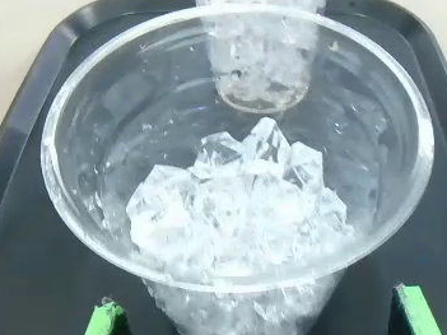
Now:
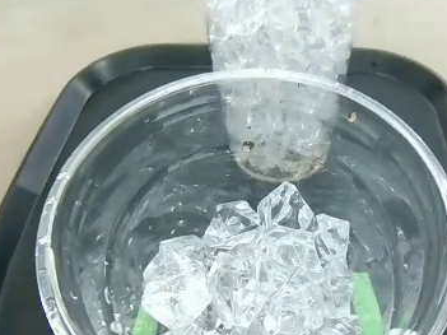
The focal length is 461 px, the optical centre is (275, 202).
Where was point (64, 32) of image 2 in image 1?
out of view
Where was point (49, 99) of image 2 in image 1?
[34, 47]
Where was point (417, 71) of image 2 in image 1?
[394, 12]
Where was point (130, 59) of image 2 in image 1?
[113, 5]
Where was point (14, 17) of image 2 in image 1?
out of view
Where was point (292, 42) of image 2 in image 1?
out of view
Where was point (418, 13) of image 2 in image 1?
out of view
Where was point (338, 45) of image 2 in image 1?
out of view
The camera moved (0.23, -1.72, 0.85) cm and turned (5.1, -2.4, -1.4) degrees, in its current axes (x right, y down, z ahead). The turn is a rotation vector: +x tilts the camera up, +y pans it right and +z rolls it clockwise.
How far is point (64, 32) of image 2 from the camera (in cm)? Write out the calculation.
In image 1: out of view, so can't triangulate
Estimated depth: about 38.1 cm
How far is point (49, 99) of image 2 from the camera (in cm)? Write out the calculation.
In image 1: (34, 47)
Lens distortion: too large to triangulate
Estimated depth: about 31.2 cm
